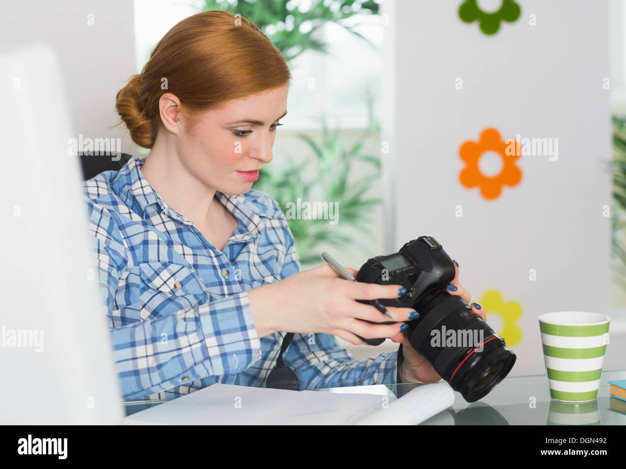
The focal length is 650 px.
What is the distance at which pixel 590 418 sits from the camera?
753 millimetres

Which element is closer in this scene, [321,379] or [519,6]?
[321,379]

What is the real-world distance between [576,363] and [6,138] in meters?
0.68

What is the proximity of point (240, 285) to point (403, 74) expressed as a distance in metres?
1.15

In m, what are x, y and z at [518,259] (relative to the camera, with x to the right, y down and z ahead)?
(0.69, 0.08, 2.17)

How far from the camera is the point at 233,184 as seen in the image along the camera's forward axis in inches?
45.8

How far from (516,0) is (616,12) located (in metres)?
1.52

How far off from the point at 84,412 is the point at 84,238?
5.4 inches

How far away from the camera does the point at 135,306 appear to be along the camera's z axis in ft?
3.51

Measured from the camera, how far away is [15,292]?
1.62ft

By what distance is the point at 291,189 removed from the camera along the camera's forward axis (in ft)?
8.55

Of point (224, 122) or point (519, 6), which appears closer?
point (224, 122)

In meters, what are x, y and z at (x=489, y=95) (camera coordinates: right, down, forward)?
(0.58, -0.45, 2.12)

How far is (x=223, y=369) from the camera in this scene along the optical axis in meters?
0.84

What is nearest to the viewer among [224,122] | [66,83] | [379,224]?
[224,122]

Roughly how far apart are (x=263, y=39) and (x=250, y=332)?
1.84 ft

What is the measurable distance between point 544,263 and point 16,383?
1962mm

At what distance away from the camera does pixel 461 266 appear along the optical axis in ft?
6.99

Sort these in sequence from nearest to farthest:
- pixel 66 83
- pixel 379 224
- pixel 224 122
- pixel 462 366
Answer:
pixel 462 366
pixel 224 122
pixel 66 83
pixel 379 224

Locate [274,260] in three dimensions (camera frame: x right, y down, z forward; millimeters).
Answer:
(-76, 52, 1285)

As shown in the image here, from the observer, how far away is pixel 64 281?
1.61 feet

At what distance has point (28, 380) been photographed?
19.8 inches

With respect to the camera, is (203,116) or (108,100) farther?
(108,100)
